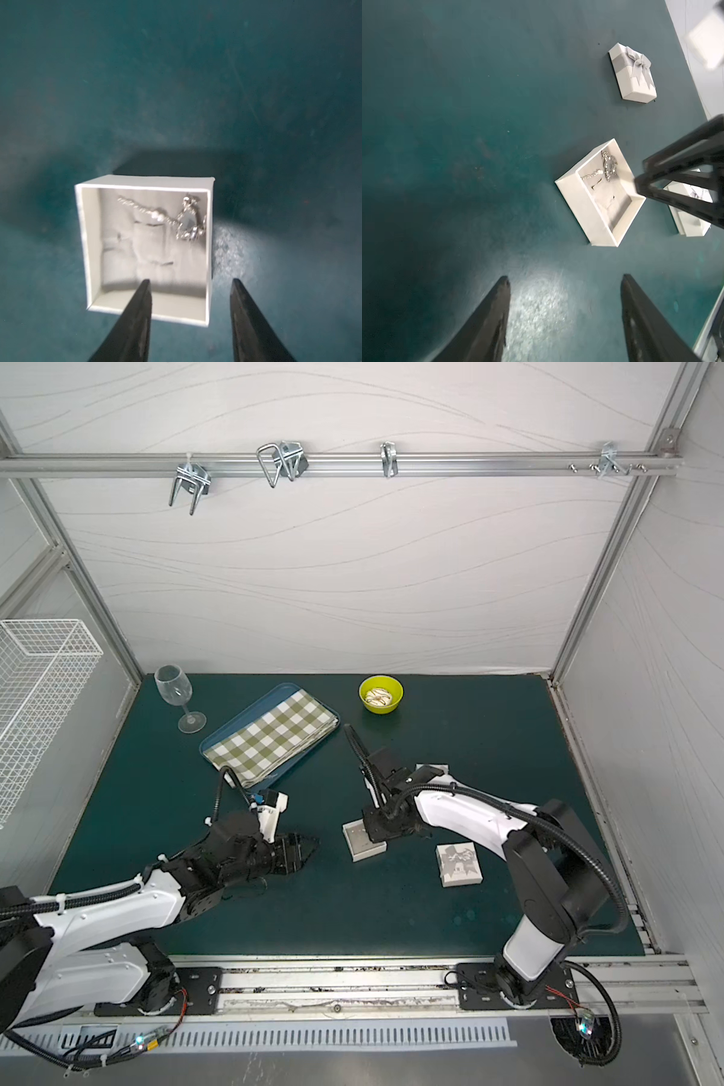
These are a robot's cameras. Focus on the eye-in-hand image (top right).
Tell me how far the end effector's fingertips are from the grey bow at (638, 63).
Something like 324 mm.
